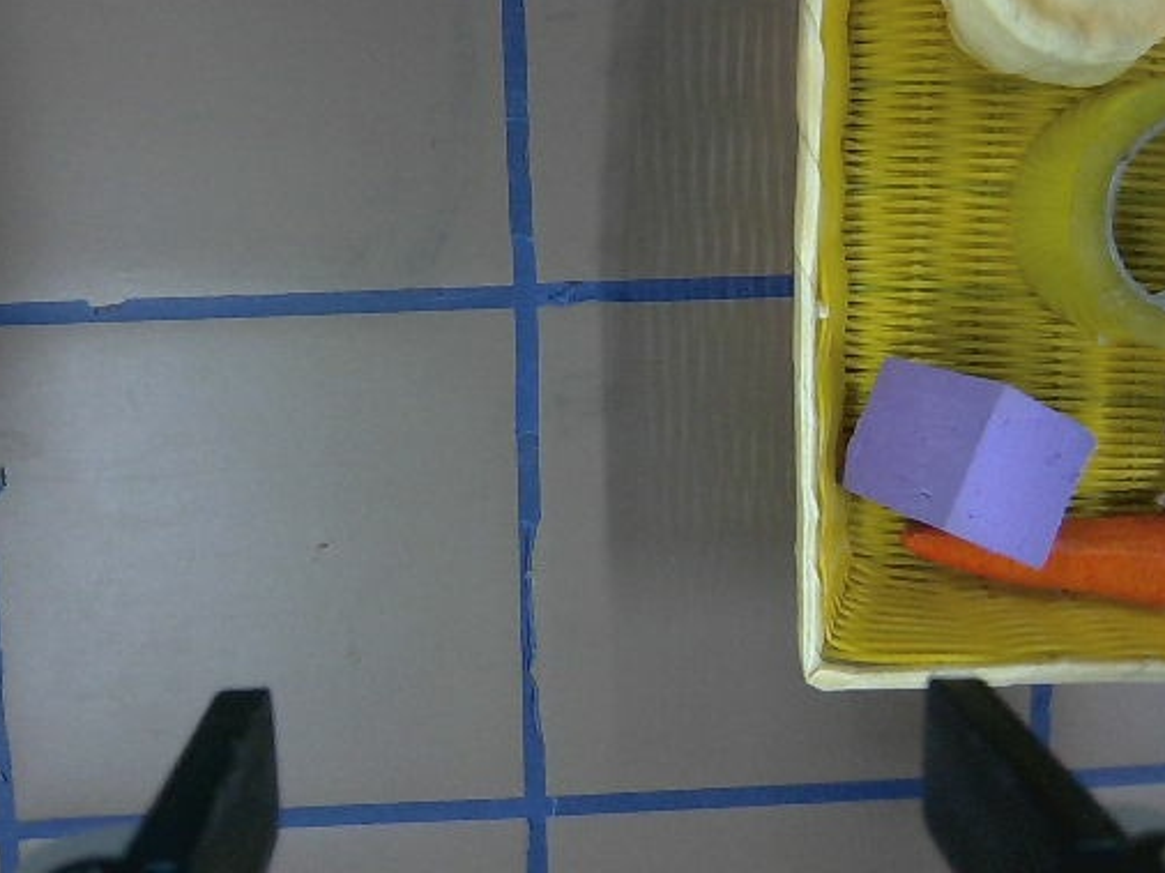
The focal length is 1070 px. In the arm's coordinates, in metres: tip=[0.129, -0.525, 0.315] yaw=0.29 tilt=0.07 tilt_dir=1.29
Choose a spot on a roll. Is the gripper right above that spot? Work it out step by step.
Roll: pixel (1074, 169)
Spot straight below the gripper: (520, 422)
Gap right in the picture ≈ 0.218 m
Gap up in the picture ≈ 0.102 m
Picture right, in the arm's axes = (cos(yaw), sin(yaw)) = (cos(0.29), sin(0.29)) = (0.958, 0.286)
Picture up, in the arm's axes = (-sin(yaw), cos(yaw)) = (-0.286, 0.958)
Move = gap right × picture right + gap up × picture up = 0.218 × (0.958, 0.286) + 0.102 × (-0.286, 0.958) = (0.180, 0.160) m
New position = tip + move = (0.129, -0.525) + (0.180, 0.160) = (0.309, -0.365) m
Length of the move = √(0.180² + 0.160²) = 0.241 m
Lined up (within 0.02 m)? 0.241 ≥ 0.02, so no
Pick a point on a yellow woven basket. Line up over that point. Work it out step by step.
Yellow woven basket: pixel (915, 137)
Spot straight below the gripper: (520, 422)
Gap right in the picture ≈ 0.172 m
Gap up in the picture ≈ 0.121 m
Picture right, in the arm's axes = (cos(yaw), sin(yaw)) = (cos(0.29), sin(0.29)) = (0.958, 0.286)
Picture up, in the arm's axes = (-sin(yaw), cos(yaw)) = (-0.286, 0.958)
Move = gap right × picture right + gap up × picture up = 0.172 × (0.958, 0.286) + 0.121 × (-0.286, 0.958) = (0.130, 0.165) m
New position = tip + move = (0.129, -0.525) + (0.130, 0.165) = (0.259, -0.360) m
Length of the move = √(0.130² + 0.165²) = 0.210 m
Lined up before the move (within 0.02 m)? 0.210 ≥ 0.02, so no
